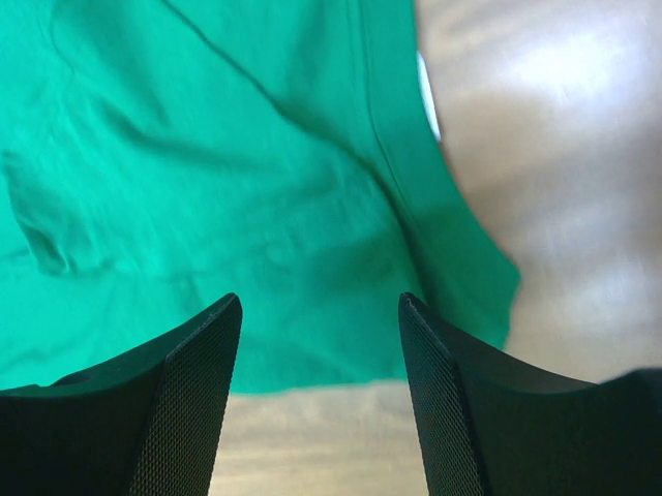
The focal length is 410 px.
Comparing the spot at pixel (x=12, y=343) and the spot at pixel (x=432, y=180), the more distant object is the spot at pixel (x=12, y=343).
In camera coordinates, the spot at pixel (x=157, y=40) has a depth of 0.187 meters.
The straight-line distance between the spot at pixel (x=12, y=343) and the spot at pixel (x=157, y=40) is 0.258 meters.
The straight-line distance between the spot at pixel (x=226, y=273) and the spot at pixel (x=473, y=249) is 0.119 meters.
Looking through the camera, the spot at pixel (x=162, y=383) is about 0.084 meters away.
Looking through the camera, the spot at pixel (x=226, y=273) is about 0.205 meters away.
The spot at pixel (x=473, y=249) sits 0.160 meters from the camera.
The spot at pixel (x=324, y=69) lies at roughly 0.162 meters from the camera.
